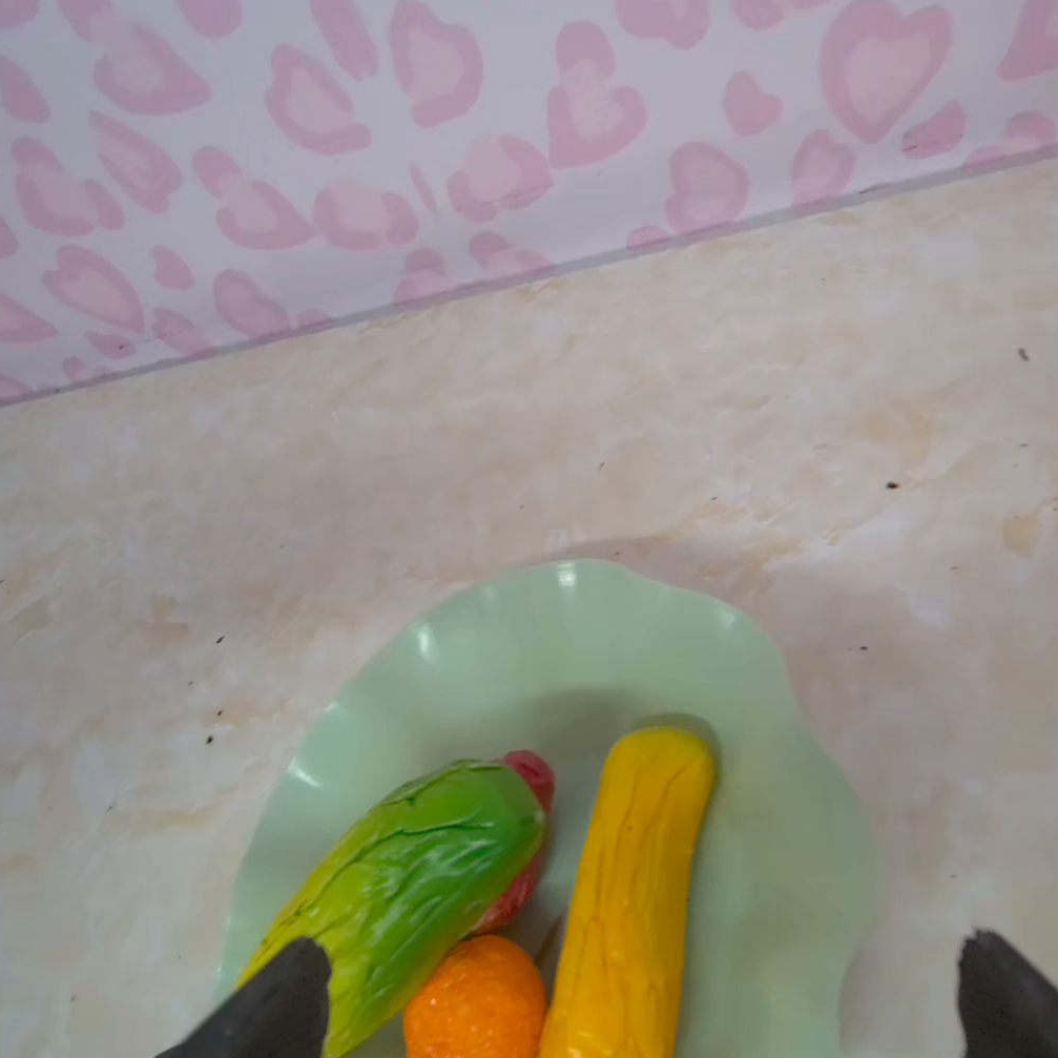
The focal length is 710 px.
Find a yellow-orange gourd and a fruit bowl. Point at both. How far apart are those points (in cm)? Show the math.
Yellow-orange gourd: at (610, 1024), depth ≈ 22.0 cm
Fruit bowl: at (554, 657), depth ≈ 30.0 cm
Gap in the image plane ≈ 10.2 cm
Depth gap = 30.0 - 22.0 = 8.0 cm
Straight-line distance = √(gap in the image plane² + depth gap²) = √(10.2² + 8.0²) = 13.0 cm
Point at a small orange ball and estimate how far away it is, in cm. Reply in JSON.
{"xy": [477, 1007], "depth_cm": 23.4}
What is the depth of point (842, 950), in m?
0.194
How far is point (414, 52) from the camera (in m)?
0.426
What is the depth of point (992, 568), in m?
0.305
